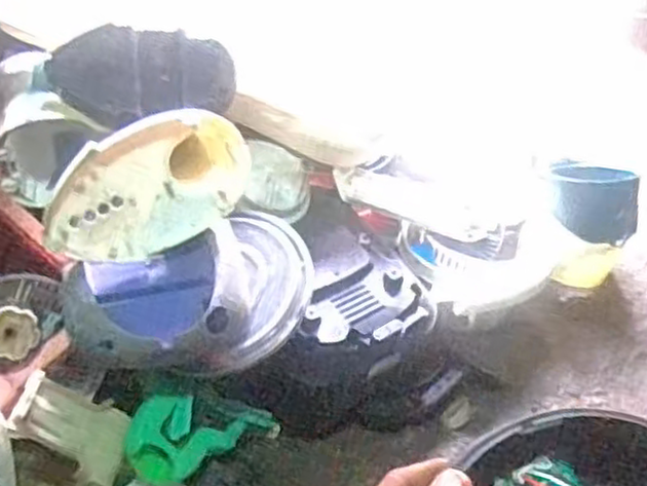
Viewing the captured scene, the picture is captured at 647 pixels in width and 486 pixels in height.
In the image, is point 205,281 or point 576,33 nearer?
point 205,281

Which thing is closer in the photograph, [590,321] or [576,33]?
[590,321]

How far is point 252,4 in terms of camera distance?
5.648ft

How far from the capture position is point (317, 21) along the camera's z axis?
1.807 m

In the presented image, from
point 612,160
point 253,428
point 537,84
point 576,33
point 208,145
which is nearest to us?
point 208,145

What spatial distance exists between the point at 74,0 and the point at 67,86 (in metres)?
0.580

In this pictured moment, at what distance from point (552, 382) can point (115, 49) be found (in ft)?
2.647

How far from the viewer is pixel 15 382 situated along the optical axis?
33.34 inches

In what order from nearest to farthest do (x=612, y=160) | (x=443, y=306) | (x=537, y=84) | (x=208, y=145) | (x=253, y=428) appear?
(x=208, y=145) < (x=253, y=428) < (x=443, y=306) < (x=612, y=160) < (x=537, y=84)

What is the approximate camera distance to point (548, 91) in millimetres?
1772

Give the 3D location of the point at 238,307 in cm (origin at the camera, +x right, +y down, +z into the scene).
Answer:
(-9.7, 7.4, 85.5)

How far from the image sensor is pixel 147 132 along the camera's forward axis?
840mm

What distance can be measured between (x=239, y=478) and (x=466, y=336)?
0.442 m

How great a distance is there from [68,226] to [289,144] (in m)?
0.339

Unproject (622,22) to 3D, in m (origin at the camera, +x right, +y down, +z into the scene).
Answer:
(0.772, -0.569, 1.947)

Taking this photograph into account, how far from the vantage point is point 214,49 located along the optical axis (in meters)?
0.967

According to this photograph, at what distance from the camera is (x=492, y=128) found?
167.8cm

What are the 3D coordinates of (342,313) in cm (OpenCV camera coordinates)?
(2.5, 9.2, 97.0)

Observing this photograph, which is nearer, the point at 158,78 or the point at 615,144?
the point at 158,78

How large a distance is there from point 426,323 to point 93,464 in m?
0.468

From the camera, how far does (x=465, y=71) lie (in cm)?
179.4

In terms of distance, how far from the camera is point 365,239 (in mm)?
1048

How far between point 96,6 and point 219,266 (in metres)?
0.818
